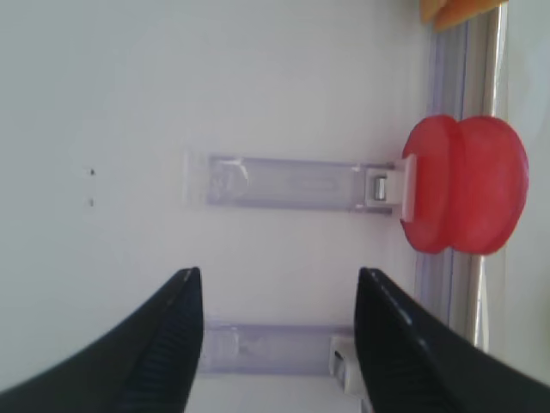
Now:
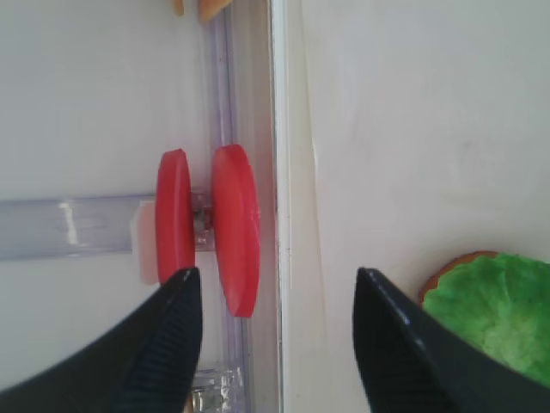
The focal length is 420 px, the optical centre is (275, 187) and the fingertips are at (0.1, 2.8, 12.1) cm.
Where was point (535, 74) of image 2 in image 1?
out of view
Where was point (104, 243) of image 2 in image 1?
[333, 201]
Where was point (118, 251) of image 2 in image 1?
[343, 210]
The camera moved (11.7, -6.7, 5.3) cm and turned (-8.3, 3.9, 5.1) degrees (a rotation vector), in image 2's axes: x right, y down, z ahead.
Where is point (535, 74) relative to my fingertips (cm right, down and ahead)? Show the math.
Match in image 1: out of view, so can't triangulate
Estimated depth ~ 25.3 cm
Right of the camera ~ 15.5 cm
Down from the camera ~ -6.7 cm
From the fingertips = (right, down, depth) - fingertips = (15.5, -6.7, 25.3) - (0.1, 2.8, 12.1) = (15.4, -9.5, 13.2) cm
If I closed now, would that point be between the fingertips? no
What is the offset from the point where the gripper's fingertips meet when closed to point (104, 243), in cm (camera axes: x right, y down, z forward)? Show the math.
Match in image 1: (333, 201)
Lens distortion: small
Corrected for the turn = (333, 201) rotated by (8.3, -3.9, -5.1) degrees = (303, 136)
Parallax in x = 303 - 104 = 199 px
Pixels from centre = 303 - 275 = 28 px
Depth = (focal length * move right - pixels from centre * move ahead) / parallax = (420 * 11.7 - 28 * 5.3) / 199 = (4914 - 148.4) / 199 = 4765.6 / 199 = 23.9 cm
Right of the camera = (x - centre x) * depth / focal length = (104 - 275) * 23.9 / 420 = -9.7 cm
Down from the camera = (y - centre y) * depth / focal length = (243 - 187) * 23.9 / 420 = 3.2 cm
From the fingertips = (right, down, depth) - fingertips = (-9.7, 3.2, 23.9) - (0.1, 2.8, 12.1) = (-9.8, 0.4, 11.8) cm
If I closed now, would that point be between the fingertips? no
